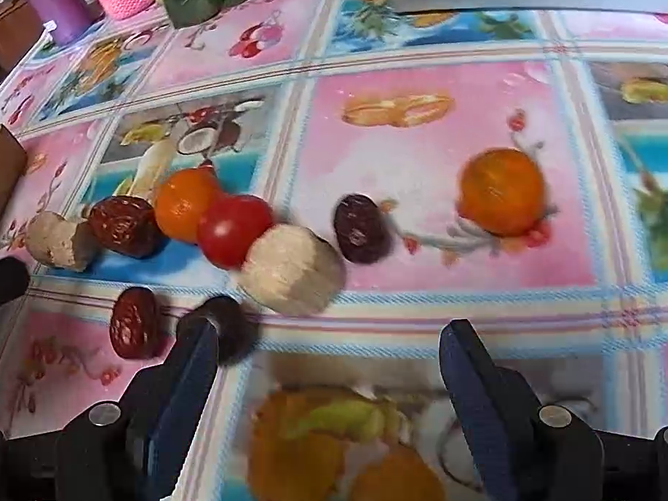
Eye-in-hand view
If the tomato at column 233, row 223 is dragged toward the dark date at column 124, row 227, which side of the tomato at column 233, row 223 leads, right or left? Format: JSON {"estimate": "left"}
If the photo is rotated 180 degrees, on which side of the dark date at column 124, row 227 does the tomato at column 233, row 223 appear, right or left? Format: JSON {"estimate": "left"}
